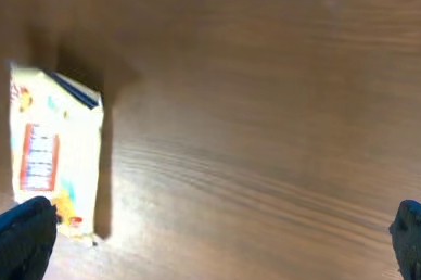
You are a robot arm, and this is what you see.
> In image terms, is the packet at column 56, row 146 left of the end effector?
Yes
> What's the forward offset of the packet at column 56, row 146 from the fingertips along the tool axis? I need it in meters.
About 0.287 m
